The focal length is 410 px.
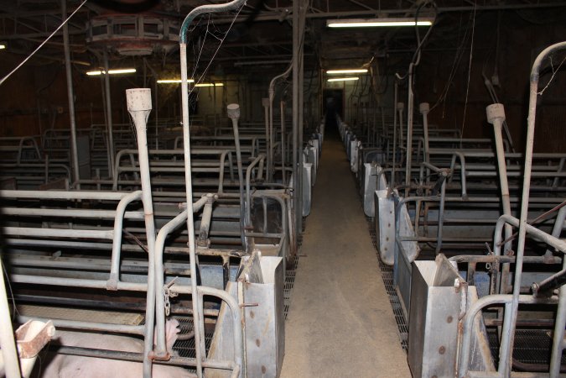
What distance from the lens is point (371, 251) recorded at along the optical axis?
18.6 ft

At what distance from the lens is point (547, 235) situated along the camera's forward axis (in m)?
2.02

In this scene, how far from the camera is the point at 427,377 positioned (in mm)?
2463

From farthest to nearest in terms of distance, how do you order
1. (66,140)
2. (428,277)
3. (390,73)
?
1. (390,73)
2. (66,140)
3. (428,277)

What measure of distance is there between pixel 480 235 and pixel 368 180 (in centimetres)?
214

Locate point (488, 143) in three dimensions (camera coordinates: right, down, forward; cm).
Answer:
(472, -105, 932)

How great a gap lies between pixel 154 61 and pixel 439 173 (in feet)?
38.3

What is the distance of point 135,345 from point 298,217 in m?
3.63

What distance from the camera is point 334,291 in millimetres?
4492

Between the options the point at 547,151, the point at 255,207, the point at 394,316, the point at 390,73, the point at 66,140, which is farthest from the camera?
the point at 390,73

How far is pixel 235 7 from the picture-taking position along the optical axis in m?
1.73

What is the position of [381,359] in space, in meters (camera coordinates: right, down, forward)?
(0.80, 1.37, 3.27)

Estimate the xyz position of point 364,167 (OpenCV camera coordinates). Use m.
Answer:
(1.58, -0.41, 7.86)

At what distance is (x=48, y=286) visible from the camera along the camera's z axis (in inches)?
162

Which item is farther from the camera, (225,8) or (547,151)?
(547,151)

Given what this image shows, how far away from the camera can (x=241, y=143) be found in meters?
9.53

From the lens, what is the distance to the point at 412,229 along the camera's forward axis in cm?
425

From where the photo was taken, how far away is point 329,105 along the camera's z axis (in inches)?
1308

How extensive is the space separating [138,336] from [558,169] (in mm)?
4756

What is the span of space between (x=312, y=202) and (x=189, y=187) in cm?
657

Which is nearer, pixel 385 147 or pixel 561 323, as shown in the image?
pixel 561 323

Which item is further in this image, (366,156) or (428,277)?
(366,156)

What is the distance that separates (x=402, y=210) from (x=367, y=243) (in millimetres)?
1718
